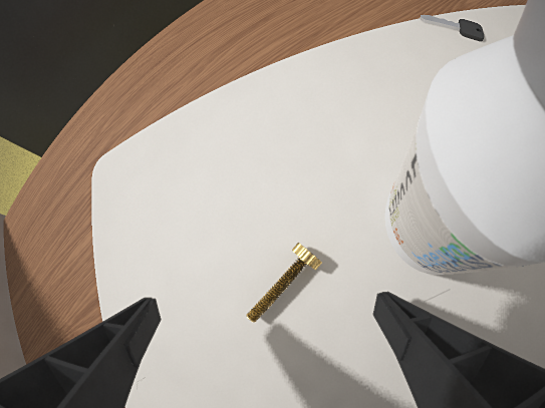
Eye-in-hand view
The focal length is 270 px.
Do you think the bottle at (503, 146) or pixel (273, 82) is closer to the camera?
the bottle at (503, 146)

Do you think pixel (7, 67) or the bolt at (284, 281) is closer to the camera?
the bolt at (284, 281)

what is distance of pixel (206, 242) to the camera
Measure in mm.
~142 millimeters

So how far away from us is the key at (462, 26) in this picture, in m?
~0.130 meters

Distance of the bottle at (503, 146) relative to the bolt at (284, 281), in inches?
~3.9 inches

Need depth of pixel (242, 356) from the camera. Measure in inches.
~4.7 inches

